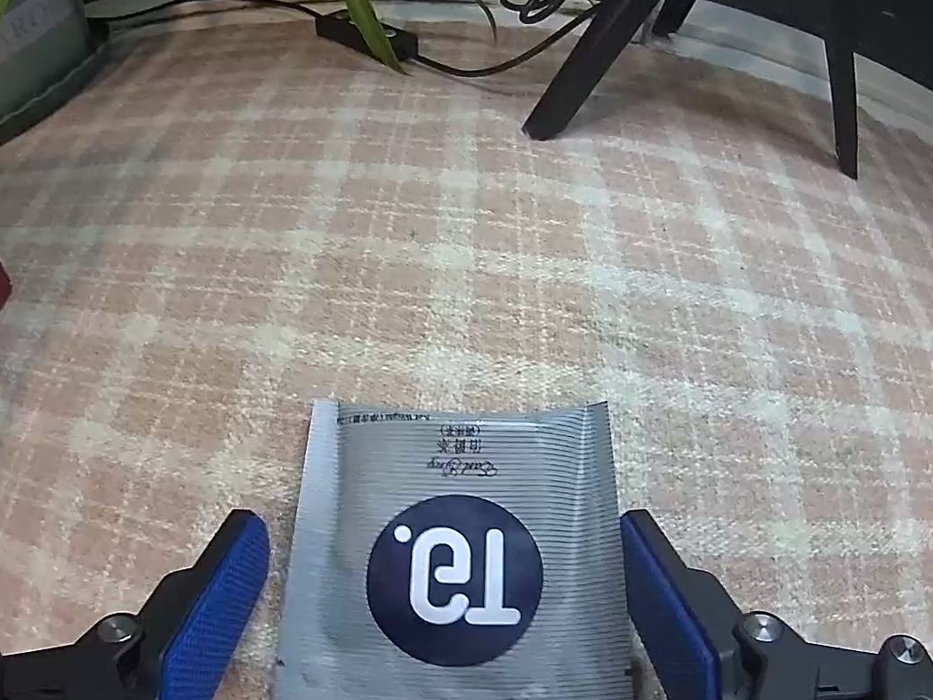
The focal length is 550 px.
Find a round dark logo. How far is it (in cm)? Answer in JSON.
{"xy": [453, 568], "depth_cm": 11.0}
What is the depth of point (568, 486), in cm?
11.9
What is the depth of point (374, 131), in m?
0.21
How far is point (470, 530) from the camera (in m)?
0.11
